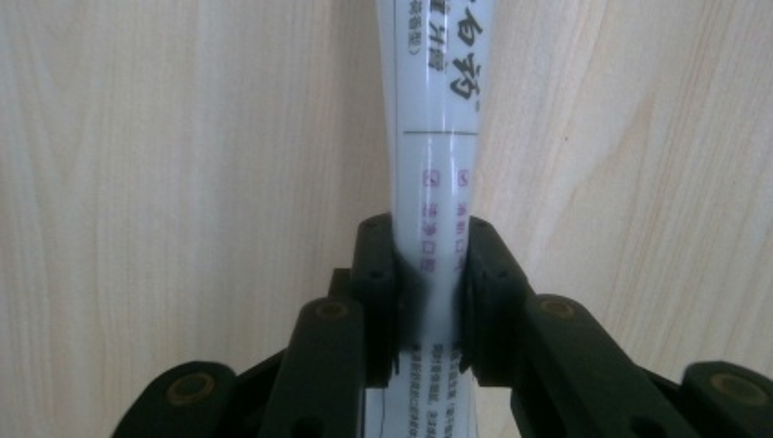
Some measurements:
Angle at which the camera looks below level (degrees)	74
